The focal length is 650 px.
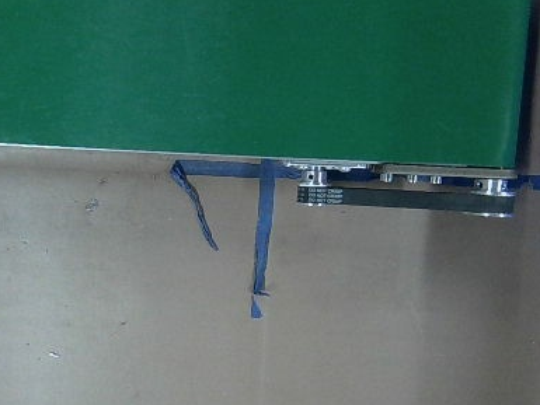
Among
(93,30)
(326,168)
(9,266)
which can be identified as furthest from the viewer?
(9,266)

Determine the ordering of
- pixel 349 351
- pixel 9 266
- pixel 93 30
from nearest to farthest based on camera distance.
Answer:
1. pixel 93 30
2. pixel 9 266
3. pixel 349 351

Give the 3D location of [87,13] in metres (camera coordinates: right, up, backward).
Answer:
(-0.100, 0.104, -0.360)

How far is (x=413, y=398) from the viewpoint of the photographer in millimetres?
465

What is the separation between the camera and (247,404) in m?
0.453

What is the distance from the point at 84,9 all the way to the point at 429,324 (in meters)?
0.305

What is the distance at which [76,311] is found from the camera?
43.6 cm

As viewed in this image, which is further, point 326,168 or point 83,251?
point 83,251

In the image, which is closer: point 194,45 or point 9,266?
point 194,45

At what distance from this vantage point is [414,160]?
0.382m

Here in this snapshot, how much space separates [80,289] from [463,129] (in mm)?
264

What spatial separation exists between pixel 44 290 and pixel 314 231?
0.190 metres

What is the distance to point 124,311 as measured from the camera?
1.443 ft

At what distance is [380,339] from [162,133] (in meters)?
0.215

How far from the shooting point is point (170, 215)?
1.442 ft

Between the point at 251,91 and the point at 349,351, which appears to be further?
the point at 349,351

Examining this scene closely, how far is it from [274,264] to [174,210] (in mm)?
78

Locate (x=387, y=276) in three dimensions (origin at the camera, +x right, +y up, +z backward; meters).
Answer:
(0.081, -0.052, -0.458)

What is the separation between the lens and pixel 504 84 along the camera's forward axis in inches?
15.24

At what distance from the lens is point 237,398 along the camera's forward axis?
452 millimetres

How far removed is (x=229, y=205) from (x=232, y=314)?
7.6 centimetres

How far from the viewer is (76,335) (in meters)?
0.437

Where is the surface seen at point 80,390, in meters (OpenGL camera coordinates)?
(-0.132, -0.131, -0.440)
